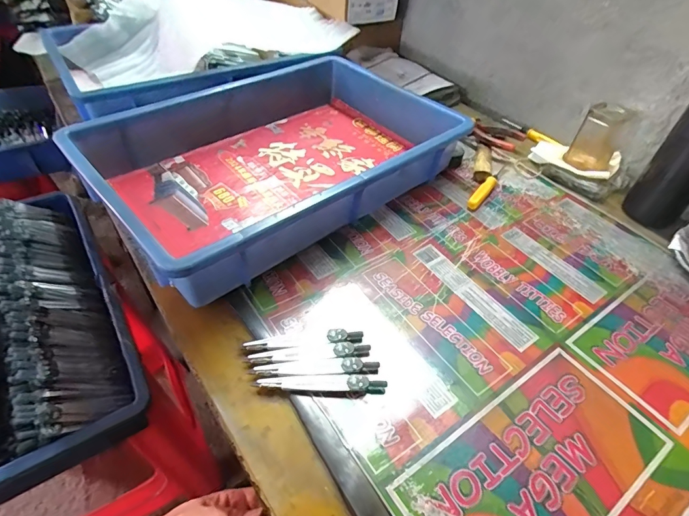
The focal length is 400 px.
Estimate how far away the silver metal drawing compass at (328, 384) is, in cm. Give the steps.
Edge pixels: (253, 383), (387, 383)
Physical size ≈ 11.4 cm
Apparent size = 387 - 253 = 134 px
Depth = focal length × physical size / apparent size = 400 × 11.4 / 134 = 34.0 cm
